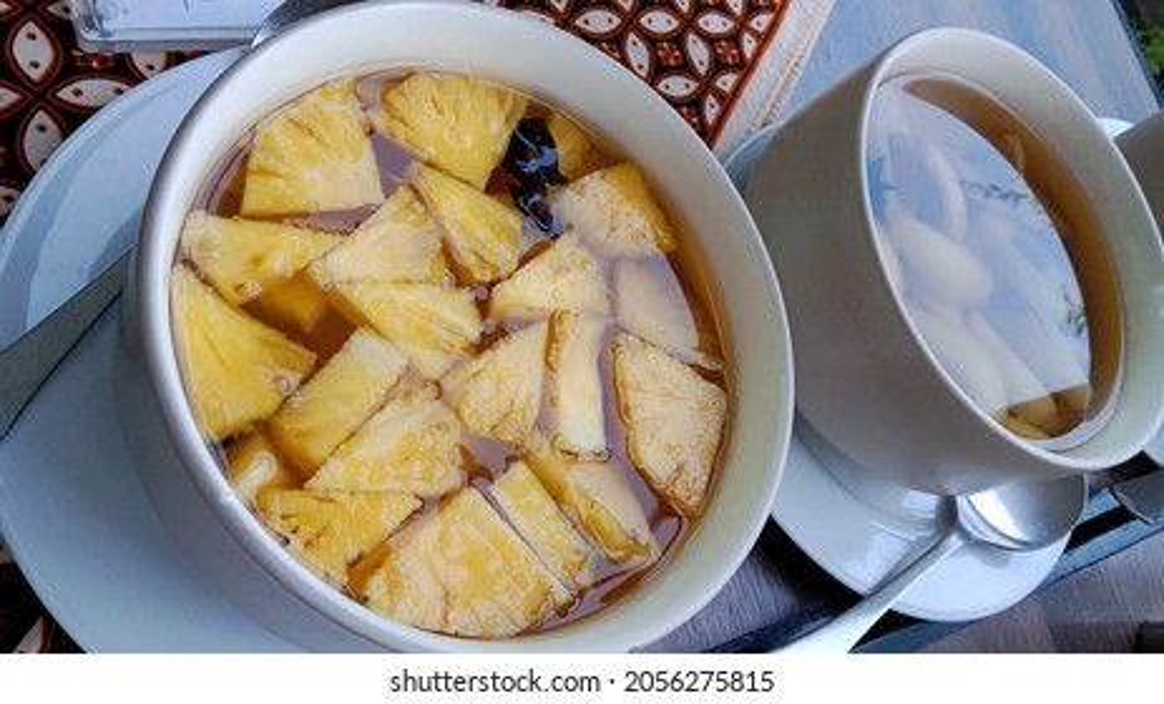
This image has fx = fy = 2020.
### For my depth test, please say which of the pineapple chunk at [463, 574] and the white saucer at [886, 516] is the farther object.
the white saucer

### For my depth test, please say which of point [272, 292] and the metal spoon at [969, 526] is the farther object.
the metal spoon at [969, 526]

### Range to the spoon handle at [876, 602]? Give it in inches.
22.1 in

